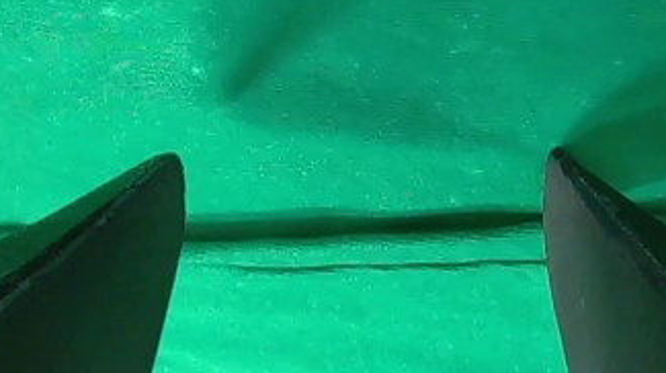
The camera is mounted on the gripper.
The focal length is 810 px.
Q1. Give me the depth of the spot located at (394,242). Measure in centimeters.
A1. 17.4 centimeters

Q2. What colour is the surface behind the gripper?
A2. Bright green

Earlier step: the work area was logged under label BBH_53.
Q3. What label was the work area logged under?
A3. The work area was logged under label BBH_53.

Q4. how much left or right till im lined up with the spot located at (394,242)
Measure in centimeters.
A4. 0.6 centimeters to the right

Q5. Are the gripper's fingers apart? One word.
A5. Yes

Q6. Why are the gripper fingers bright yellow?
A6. They're dark grey, not yellow.

